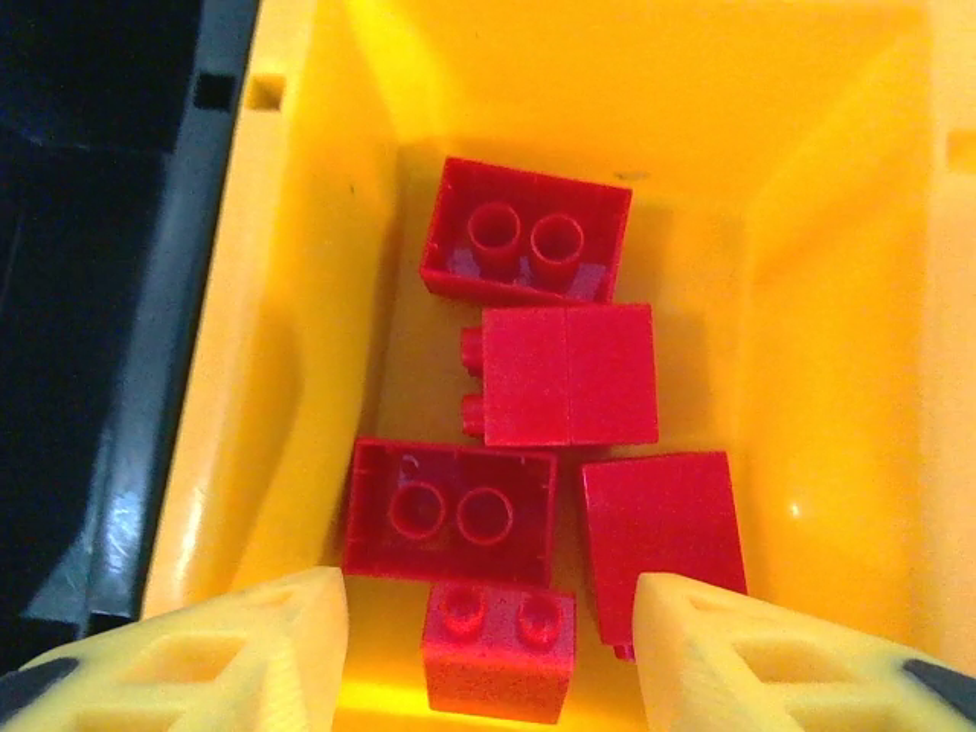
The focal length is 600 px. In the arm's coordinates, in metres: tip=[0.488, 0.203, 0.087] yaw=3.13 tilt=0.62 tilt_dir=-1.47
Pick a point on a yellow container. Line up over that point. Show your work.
Yellow container: pixel (790, 141)
Where the gripper would land: (505, 571)
Gap right in the picture: about 0.064 m
Gap up in the picture: about 0.093 m
Picture right, in the arm's axes = (cos(yaw), sin(yaw)) = (cos(3.13), sin(3.13)) = (-1.000, 0.012)
Picture up, in the arm's axes = (-sin(yaw), cos(yaw)) = (-0.012, -1.000)
Move = gap right * picture right + gap up * picture up = 0.064 * (-1.000, 0.012) + 0.093 * (-0.012, -1.000) = (-0.065, -0.092) m
Goal = tip + move = (0.488, 0.203) + (-0.065, -0.092) = (0.423, 0.111) m
Distance to move = sqrt((-0.065)^2 + (-0.092)^2) = 0.113 m
Lined up to begin with (within 0.02 m)? 0.113 >= 0.02, so no
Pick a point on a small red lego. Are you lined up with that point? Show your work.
Small red lego: pixel (438, 511)
Where the gripper would land: (505, 571)
Gap right in the picture: about -0.015 m
Gap up in the picture: about 0.013 m
Picture right, in the arm's axes = (cos(yaw), sin(yaw)) = (cos(3.13), sin(3.13)) = (-1.000, 0.012)
Picture up, in the arm's axes = (-sin(yaw), cos(yaw)) = (-0.012, -1.000)
Move = gap right * picture right + gap up * picture up = -0.015 * (-1.000, 0.012) + 0.013 * (-0.012, -1.000) = (0.015, -0.013) m
Goal = tip + move = (0.488, 0.203) + (0.015, -0.013) = (0.503, 0.190) m
Distance to move = sqrt(0.015^2 + (-0.013)^2) = 0.01985 m
Lined up (within 0.02 m)? 0.01985 < 0.02, so yes
